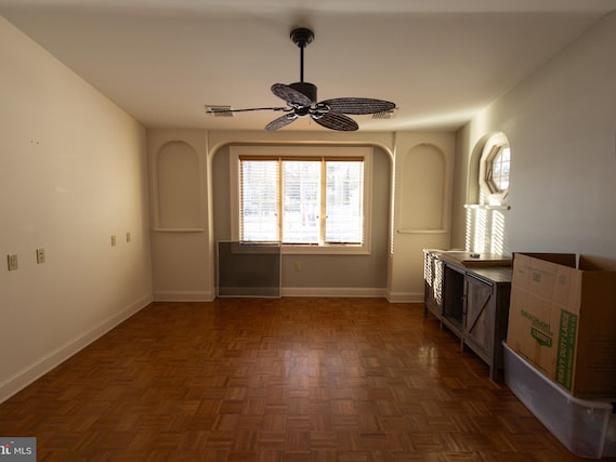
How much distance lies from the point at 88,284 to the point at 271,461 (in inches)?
101

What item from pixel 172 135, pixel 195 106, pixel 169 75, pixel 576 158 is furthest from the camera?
pixel 172 135

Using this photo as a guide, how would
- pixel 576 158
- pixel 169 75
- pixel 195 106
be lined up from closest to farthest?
pixel 576 158 < pixel 169 75 < pixel 195 106

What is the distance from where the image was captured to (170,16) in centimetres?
186

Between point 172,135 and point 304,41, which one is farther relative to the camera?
point 172,135

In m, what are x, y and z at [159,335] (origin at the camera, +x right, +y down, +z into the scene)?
(-1.63, 1.15, 3.17)

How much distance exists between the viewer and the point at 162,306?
4129 mm

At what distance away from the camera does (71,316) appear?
107 inches

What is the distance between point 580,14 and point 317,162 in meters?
3.10

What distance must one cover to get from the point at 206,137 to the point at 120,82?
144 cm

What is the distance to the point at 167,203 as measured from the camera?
14.3ft

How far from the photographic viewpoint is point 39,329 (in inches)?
92.7

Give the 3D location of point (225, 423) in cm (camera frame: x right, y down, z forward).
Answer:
(-53, 125, 188)

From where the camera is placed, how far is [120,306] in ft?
11.6

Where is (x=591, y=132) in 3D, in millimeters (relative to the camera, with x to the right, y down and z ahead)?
(1939, -674, 1984)

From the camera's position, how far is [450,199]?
14.1 ft

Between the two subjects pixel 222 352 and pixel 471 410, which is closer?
pixel 471 410

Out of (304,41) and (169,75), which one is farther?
(169,75)

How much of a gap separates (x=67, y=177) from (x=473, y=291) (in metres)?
3.87

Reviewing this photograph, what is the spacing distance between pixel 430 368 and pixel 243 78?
3.10 meters

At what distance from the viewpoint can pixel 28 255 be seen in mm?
2248

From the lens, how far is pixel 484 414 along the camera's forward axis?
1.98 metres

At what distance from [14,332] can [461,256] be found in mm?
3949
